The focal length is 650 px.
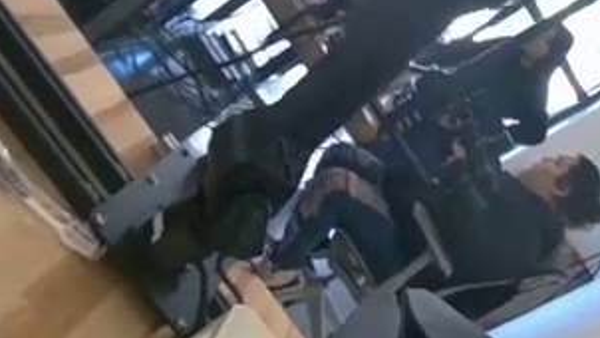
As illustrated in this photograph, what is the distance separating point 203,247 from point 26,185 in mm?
140

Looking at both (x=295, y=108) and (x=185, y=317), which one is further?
(x=185, y=317)

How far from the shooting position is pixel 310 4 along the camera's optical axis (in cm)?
173.7

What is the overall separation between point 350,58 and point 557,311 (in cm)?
451.6

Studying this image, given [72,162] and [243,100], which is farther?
[243,100]

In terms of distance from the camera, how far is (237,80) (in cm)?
279.5

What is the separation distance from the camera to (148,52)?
252.8 cm

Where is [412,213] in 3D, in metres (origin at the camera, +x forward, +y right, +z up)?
(2.154, 0.382, -0.152)

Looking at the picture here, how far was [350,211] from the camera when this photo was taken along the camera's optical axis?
226.4 cm

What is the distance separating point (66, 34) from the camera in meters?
0.67

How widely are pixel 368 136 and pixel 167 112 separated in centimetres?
89.6

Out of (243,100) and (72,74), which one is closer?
(72,74)

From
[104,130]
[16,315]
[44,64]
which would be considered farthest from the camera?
[104,130]

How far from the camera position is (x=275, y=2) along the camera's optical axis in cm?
169.8

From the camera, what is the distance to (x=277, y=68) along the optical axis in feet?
9.71

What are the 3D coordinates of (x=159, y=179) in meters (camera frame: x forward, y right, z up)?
(0.618, -0.130, -0.011)

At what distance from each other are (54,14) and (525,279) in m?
1.85

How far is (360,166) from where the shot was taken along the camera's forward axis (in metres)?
2.31

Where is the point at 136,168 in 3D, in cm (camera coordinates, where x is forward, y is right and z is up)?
(64.8, -16.0, 0.0)

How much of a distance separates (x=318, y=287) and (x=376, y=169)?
0.54m

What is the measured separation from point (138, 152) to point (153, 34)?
6.710 feet

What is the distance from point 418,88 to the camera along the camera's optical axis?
227.6 centimetres

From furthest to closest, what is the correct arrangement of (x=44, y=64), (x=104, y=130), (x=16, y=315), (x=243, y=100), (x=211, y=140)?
(x=243, y=100) > (x=104, y=130) > (x=44, y=64) > (x=211, y=140) > (x=16, y=315)
